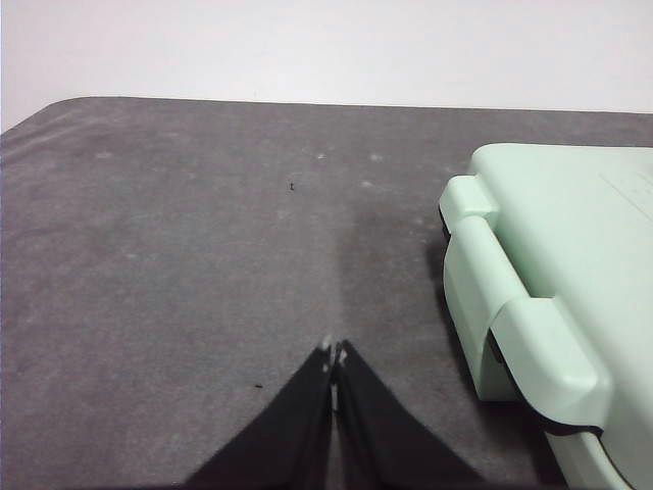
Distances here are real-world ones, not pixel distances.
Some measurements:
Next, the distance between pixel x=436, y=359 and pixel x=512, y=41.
53.5 cm.

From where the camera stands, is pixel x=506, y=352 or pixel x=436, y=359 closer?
Pixel x=506, y=352.

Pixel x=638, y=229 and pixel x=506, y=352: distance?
10.5 cm.

